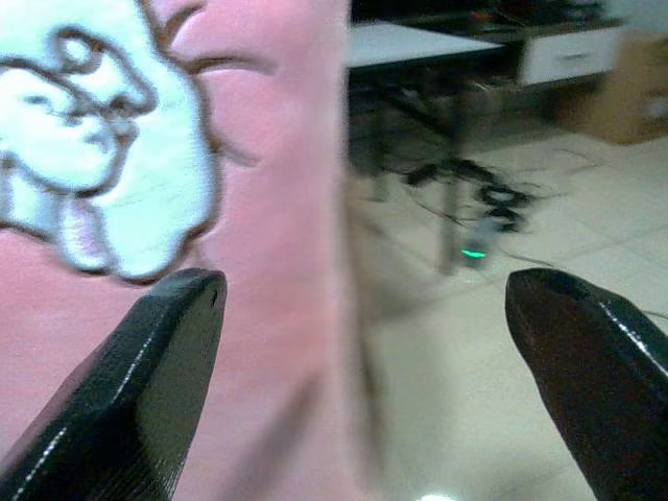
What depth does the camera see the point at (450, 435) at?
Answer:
Roughly 90.6 centimetres.
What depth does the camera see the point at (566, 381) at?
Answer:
Roughly 8.1 centimetres.
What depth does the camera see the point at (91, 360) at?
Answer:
Roughly 6.4 centimetres.
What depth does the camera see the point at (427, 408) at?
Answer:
Roughly 92.7 centimetres.
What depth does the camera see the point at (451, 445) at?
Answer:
Roughly 89.7 centimetres.
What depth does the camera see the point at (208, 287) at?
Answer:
Roughly 8.9 centimetres.
